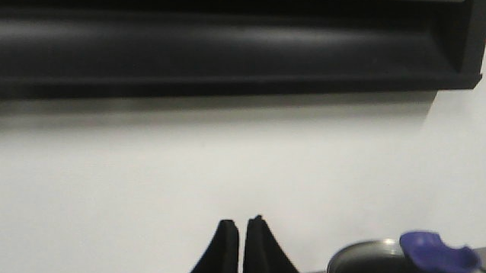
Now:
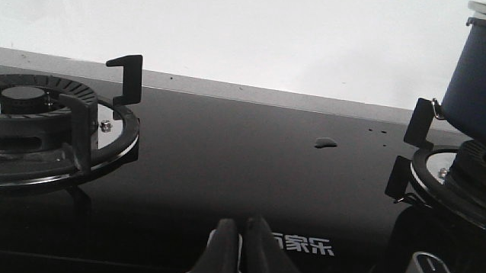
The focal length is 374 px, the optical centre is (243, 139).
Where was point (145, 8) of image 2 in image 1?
[27, 261]
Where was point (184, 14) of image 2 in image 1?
[72, 255]
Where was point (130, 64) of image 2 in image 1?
out of view
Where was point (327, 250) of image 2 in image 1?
out of view
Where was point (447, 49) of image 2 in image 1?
[334, 218]
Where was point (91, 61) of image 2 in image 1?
out of view
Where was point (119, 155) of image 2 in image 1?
out of view
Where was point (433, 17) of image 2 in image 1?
[314, 196]
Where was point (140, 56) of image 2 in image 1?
out of view
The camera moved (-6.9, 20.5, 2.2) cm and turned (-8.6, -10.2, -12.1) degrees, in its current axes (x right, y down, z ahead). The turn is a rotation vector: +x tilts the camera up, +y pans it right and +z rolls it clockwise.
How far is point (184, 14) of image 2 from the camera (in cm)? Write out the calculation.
In image 1: (72, 255)
Lens distortion: small
Corrected for the turn = (72, 255) rotated by (8.6, 10.2, 12.1) degrees = (138, 163)
Shift in y = 163 - 14 = 149 px
Pixels from centre = 163 - 139 = 24 px
Depth = (focal length * move down - pixels from centre * move ahead) / shift = (374 * 20.5 - 24 * 2.2) / 149 = (7667 - 52.8) / 149 = 7614.2 / 149 = 51.1 cm
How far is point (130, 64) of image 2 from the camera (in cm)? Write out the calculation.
In image 1: out of view, so can't triangulate
Depth: about 35.9 cm
